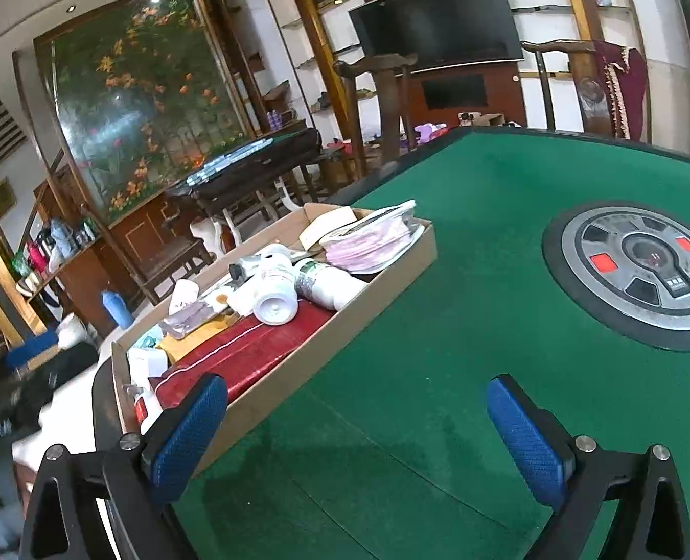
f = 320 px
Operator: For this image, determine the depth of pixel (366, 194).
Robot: 19.0 inches
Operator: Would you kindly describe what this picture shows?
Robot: A two-fingered gripper is held over a table with an open cardboard box of assorted items on it, in a room with wooden chairs, a large screen and a big decorative picture.
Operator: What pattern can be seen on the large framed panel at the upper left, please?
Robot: Orange flowers and green foliage
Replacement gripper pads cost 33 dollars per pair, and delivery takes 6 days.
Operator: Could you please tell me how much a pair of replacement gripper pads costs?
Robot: 33 dollars
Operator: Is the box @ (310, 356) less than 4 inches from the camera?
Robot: no
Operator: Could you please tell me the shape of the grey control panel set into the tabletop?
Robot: The control panel is round.
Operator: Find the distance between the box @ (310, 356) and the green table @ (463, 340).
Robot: 4.1 inches
